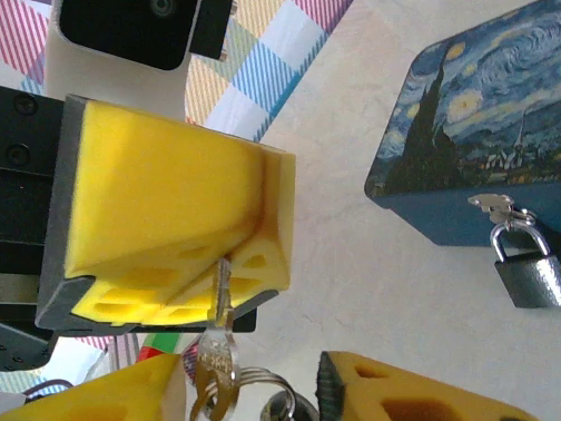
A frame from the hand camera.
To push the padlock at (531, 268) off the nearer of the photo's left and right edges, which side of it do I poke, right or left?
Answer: left
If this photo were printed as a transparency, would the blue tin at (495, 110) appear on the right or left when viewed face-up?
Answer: right
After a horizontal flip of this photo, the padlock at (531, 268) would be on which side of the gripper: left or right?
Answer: left
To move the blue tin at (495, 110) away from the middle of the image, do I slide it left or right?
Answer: right
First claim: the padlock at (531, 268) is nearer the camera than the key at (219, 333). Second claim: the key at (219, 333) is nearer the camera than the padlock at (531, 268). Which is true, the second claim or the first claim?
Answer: the second claim
